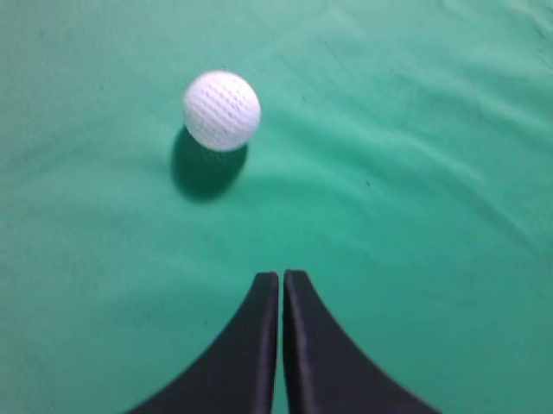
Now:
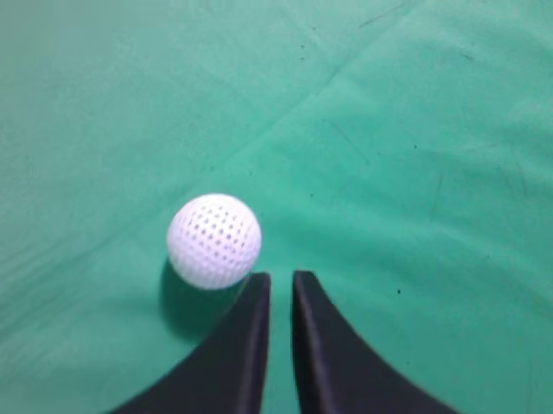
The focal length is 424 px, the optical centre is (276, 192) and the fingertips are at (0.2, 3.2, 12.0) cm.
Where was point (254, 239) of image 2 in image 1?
[254, 110]
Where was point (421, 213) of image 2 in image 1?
[392, 125]
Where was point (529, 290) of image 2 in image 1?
[476, 197]
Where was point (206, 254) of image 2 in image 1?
[215, 117]
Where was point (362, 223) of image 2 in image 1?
[343, 127]
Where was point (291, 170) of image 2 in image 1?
[288, 75]
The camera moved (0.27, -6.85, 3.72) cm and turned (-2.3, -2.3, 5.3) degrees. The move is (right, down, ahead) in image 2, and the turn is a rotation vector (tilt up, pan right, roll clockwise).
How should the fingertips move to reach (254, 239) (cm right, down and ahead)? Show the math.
Same point in image 1: (254, 110)
Lens distortion: small
Without the rotation = (254, 110) rotated by (2.3, 2.3, -5.3) degrees = (263, 94)
Disparity in y = 94 - 239 = -145 px
Pixels from centre = 94 - 192 = -98 px
Depth = (focal length · move down - pixels from centre · move ahead) / disparity = (424 · (-6.85) - (-98) · 3.72) / (-145) = (-2904.4 - (-364.56)) / (-145) = -2539.84 / (-145) = 17.5 cm
Right of the camera = (x - centre x) · depth / focal length = (254 - 276) · 17.5 / 424 = -0.9 cm
Down from the camera = (y - centre y) · depth / focal length = (239 - 192) · 17.5 / 424 = 1.9 cm
Offset = (right, down, depth) - fingertips = (-0.9, 1.9, 17.5) - (0.2, 3.2, 12.0) = (-1.1, -1.3, 5.5) cm
If I closed now, would that point be between the fingertips? no
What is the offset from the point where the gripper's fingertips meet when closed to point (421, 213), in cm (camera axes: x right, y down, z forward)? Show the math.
Same point in image 1: (392, 125)
Lens distortion: small
Without the rotation = (392, 125) rotated by (2.3, 2.3, -5.3) degrees = (404, 95)
Disparity in y = 95 - 213 = -118 px
Pixels from centre = 95 - 192 = -97 px
Depth = (focal length · move down - pixels from centre · move ahead) / disparity = (424 · (-6.85) - (-97) · 3.72) / (-118) = (-2904.4 - (-360.84)) / (-118) = -2543.56 / (-118) = 21.6 cm
Right of the camera = (x - centre x) · depth / focal length = (421 - 276) · 21.6 / 424 = 7.4 cm
Down from the camera = (y - centre y) · depth / focal length = (213 - 192) · 21.6 / 424 = 1.1 cm
Offset = (right, down, depth) - fingertips = (7.4, 1.1, 21.6) - (0.2, 3.2, 12.0) = (7.2, -2.1, 9.6) cm
If I closed now, would that point be between the fingertips? no
